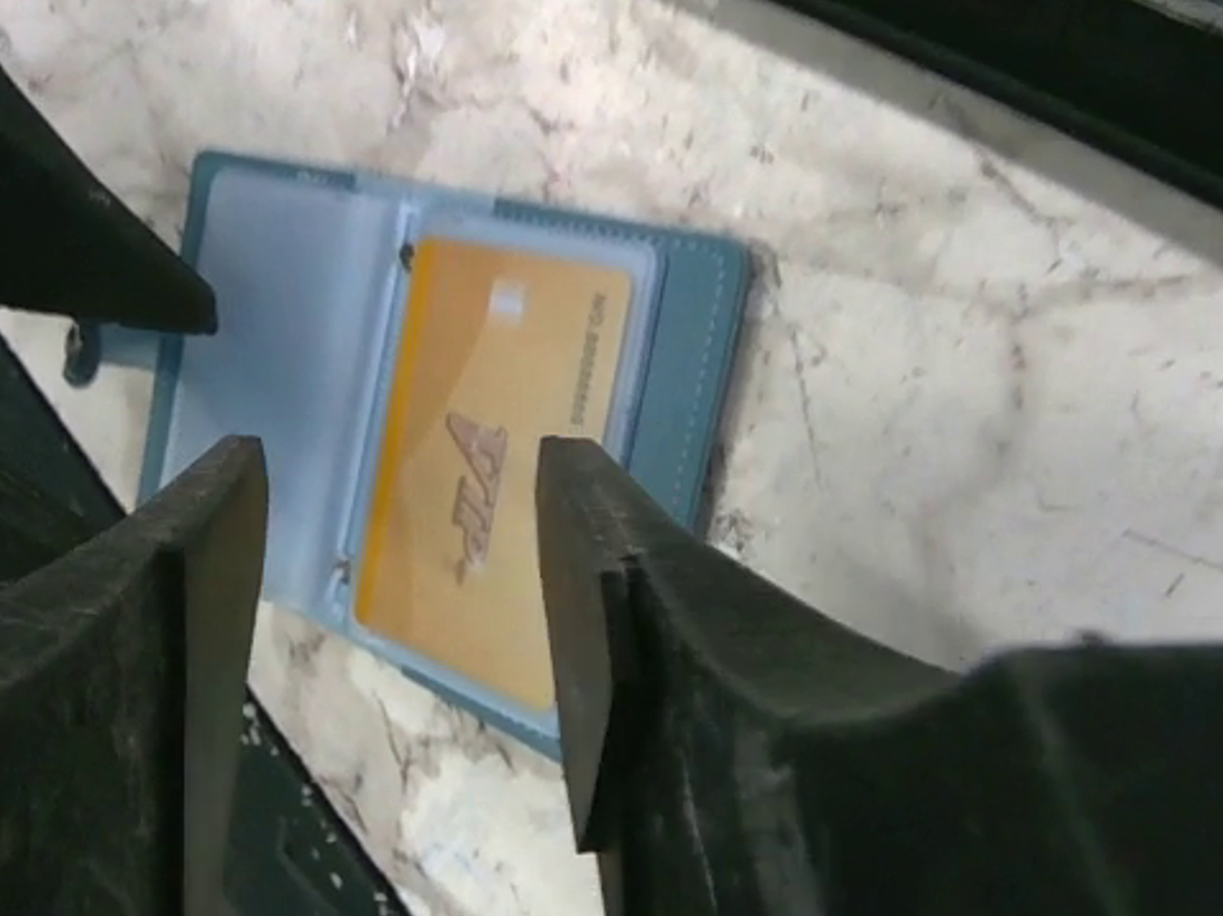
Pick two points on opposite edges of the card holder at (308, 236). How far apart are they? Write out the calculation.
True span ~ 10.0 cm
Edges: (389, 657), (476, 195)
Span in pixels = sqrt((476 - 389)**2 + (657 - 195)**2) = 470 px
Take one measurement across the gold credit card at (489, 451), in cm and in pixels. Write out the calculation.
True span ~ 8.5 cm
Edges: (452, 666), (524, 252)
Span in pixels = sqrt((524 - 452)**2 + (666 - 252)**2) = 420 px
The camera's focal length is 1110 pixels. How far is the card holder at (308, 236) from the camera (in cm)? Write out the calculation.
Distance from the camera = focal length * true span / span in pixels = 1110 * 10.0 / 470 = 23.6 cm
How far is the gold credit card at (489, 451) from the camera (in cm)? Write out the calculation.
Distance from the camera = focal length * true span / span in pixels = 1110 * 8.5 / 420 = 22.5 cm
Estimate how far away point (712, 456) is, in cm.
20.1
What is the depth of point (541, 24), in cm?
23.2
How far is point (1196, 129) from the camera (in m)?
0.129
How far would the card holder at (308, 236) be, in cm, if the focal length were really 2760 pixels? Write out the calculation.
Distance from the camera = focal length * true span / span in pixels = 2760 * 10.0 / 470 = 58.7 cm
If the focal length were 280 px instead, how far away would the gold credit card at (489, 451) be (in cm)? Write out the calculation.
Distance from the camera = focal length * true span / span in pixels = 280 * 8.5 / 420 = 5.7 cm
